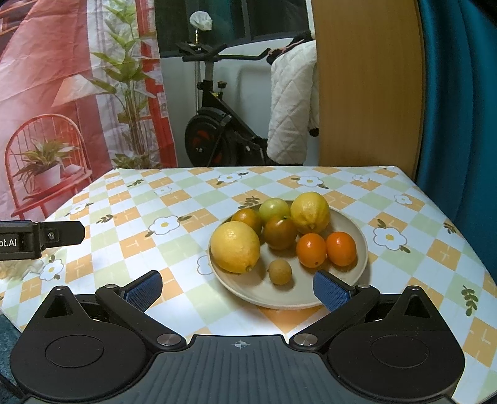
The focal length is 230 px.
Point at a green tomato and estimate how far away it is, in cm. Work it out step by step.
Position in the image: (275, 206)
Endpoints: (259, 213), (288, 205)
Span in pixels = sqrt((288 - 259)^2 + (213 - 205)^2) = 30 px
Physical span ≈ 4.1 cm
Distance from the camera = focal length * physical span / span in pixels = 230 * 4.1 / 30 = 31.4 cm
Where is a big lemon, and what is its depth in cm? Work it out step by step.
Position in the image: (235, 244)
Endpoints: (235, 221), (235, 272)
Span in pixels = 272 - 221 = 51 px
Physical span ≈ 5.9 cm
Distance from the camera = focal length * physical span / span in pixels = 230 * 5.9 / 51 = 26.6 cm
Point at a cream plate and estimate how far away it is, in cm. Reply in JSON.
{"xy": [254, 286], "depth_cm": 25.2}
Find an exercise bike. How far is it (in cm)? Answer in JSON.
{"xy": [218, 138], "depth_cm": 130.5}
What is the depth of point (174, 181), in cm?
54.9
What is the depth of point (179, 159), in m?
1.643
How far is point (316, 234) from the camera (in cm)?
26.5
